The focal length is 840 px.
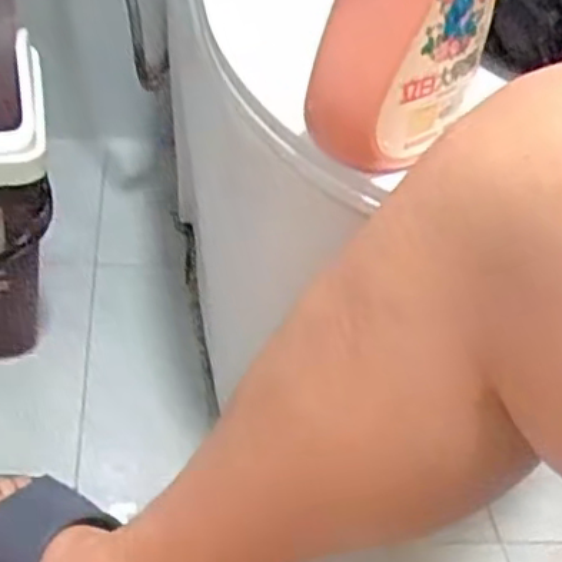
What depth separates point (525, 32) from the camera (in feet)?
1.840

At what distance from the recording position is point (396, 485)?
0.433 m

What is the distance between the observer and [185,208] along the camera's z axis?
1119mm

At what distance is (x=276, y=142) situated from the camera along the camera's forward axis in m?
0.530

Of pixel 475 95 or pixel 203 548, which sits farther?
pixel 475 95

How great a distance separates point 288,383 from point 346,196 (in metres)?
0.123

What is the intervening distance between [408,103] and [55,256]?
63.8 centimetres

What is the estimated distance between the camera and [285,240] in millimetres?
584

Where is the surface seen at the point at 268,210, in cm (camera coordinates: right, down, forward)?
(-0.9, -4.9, 58.7)

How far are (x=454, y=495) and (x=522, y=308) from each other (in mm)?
125

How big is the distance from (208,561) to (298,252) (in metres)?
0.209

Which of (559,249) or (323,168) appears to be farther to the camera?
(323,168)

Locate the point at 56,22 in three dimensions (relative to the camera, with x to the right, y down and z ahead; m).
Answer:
(-0.345, -0.398, 1.274)

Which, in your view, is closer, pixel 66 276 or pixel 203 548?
pixel 203 548

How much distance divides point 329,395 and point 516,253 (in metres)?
0.134

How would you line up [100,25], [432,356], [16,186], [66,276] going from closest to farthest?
[432,356] → [16,186] → [66,276] → [100,25]

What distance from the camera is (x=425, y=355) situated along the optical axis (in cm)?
39.3

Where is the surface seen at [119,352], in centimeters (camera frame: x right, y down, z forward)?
(-19.3, 8.6, 100.3)

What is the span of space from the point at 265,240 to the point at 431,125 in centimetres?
16.7

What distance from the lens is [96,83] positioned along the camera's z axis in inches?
48.48

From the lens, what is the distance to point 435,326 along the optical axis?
384mm

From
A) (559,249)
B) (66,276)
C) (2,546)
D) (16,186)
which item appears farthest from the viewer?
(66,276)

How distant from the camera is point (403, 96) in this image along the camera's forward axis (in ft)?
1.510
